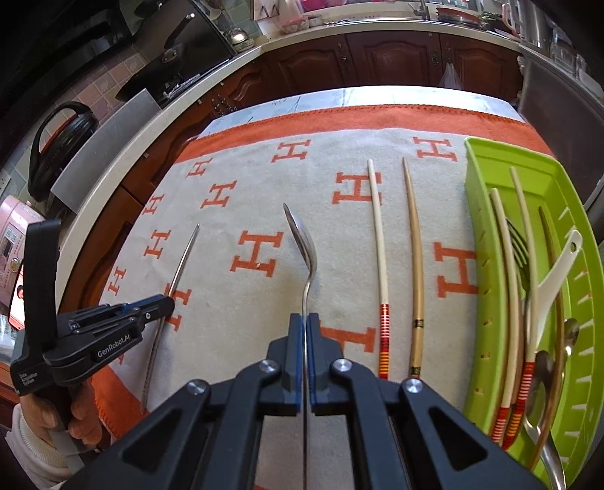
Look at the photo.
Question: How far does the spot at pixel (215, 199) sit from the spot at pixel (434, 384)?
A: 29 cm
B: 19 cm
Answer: A

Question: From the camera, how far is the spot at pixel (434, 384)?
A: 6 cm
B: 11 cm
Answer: B

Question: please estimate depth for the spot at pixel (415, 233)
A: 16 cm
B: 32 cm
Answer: A

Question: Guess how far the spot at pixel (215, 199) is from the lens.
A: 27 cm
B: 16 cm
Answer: A

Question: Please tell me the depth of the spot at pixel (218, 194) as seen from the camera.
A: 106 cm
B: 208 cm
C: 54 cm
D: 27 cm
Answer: D

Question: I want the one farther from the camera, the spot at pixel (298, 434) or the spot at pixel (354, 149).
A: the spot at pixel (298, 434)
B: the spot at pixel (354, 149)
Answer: B

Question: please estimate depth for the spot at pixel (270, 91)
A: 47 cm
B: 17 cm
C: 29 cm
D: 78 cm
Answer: D

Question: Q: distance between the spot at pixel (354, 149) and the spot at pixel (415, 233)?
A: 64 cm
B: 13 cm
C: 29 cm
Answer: B

